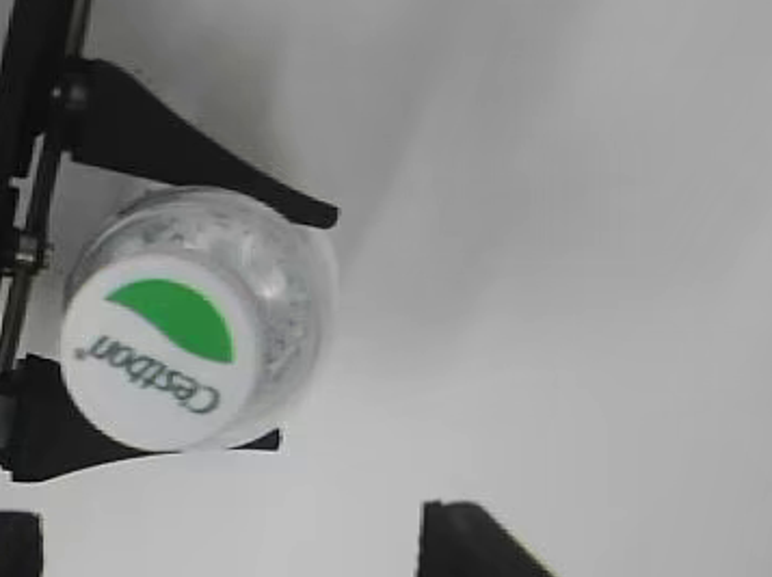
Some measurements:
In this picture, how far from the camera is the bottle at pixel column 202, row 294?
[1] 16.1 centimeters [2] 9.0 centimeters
1
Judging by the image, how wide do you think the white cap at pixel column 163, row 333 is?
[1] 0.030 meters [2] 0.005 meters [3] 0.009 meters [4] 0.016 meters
1
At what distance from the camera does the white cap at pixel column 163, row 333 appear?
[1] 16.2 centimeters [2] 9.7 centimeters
1
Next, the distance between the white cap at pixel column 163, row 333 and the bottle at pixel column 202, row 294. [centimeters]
0.8 centimeters
